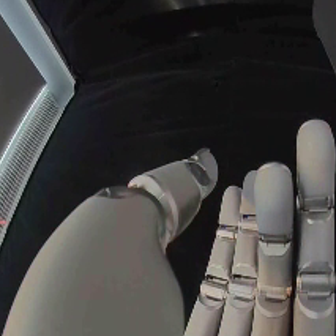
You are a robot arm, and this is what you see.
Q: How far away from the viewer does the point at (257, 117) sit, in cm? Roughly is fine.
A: 85 centimetres.
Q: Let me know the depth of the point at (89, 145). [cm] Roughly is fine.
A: 123 centimetres.
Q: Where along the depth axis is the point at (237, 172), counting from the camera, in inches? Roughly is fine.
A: 30 inches.
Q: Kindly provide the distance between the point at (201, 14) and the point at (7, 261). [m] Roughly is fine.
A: 1.74 metres.
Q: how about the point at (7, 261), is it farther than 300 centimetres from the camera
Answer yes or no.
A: No.
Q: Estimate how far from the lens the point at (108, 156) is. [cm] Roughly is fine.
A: 110 centimetres.
